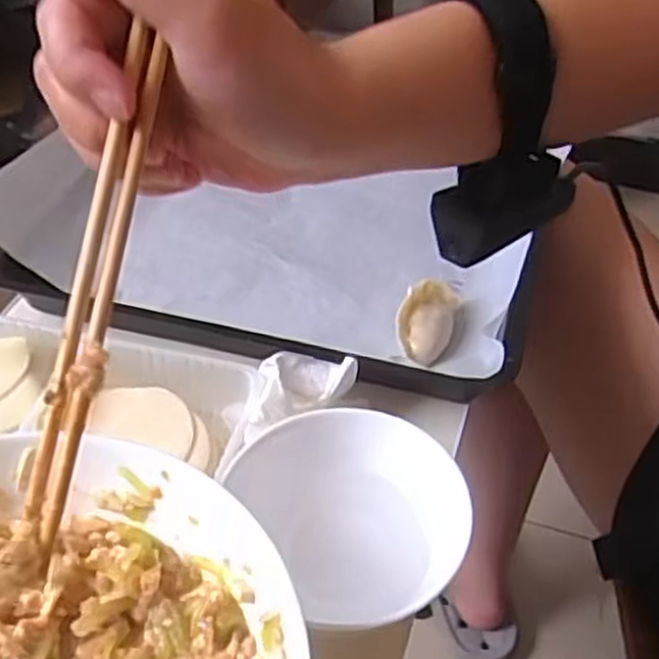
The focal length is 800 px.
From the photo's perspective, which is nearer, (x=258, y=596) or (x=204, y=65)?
(x=204, y=65)

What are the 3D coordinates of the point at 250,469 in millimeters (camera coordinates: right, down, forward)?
(-37, 68, 382)

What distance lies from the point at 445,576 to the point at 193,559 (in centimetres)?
10.5

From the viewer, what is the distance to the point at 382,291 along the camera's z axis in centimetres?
52.8

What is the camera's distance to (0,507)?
1.152ft

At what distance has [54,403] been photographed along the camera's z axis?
0.801 ft

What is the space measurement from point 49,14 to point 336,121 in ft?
0.310

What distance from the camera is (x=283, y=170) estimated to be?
30.3cm

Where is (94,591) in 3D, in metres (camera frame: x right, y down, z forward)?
(-0.094, 0.107, 0.328)

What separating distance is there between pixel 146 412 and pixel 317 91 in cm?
21.7

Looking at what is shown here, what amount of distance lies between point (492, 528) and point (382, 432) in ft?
1.534

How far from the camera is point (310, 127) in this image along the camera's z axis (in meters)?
0.282

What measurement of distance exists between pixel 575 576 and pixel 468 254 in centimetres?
74.0

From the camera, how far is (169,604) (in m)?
0.322

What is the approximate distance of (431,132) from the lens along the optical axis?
1.025 ft

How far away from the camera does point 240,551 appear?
1.038 ft

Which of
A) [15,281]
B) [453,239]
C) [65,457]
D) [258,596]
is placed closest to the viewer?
[65,457]

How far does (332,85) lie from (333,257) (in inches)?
10.82

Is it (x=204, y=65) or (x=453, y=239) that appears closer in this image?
(x=204, y=65)

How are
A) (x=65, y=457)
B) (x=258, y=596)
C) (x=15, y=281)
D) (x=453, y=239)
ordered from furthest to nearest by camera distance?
(x=15, y=281) > (x=453, y=239) > (x=258, y=596) > (x=65, y=457)

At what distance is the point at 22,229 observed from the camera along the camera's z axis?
0.511m

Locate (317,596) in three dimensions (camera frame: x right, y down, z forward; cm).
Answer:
(-0.5, 12.3, 36.3)
